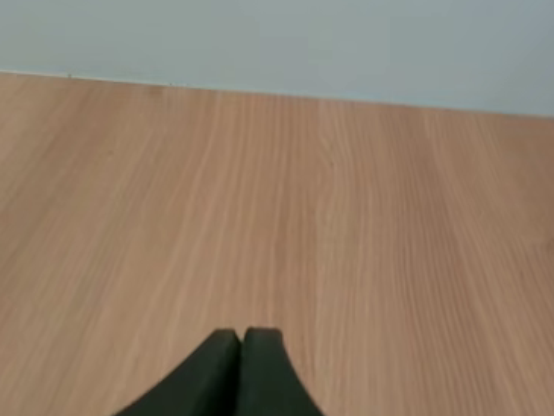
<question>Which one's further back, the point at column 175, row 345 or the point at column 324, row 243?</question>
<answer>The point at column 324, row 243</answer>
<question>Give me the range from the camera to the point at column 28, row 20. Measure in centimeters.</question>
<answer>~45.6 centimeters</answer>
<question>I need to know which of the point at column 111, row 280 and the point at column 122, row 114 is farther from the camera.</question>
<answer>The point at column 122, row 114</answer>
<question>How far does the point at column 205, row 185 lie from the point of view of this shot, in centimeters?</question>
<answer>~37.5 centimeters</answer>
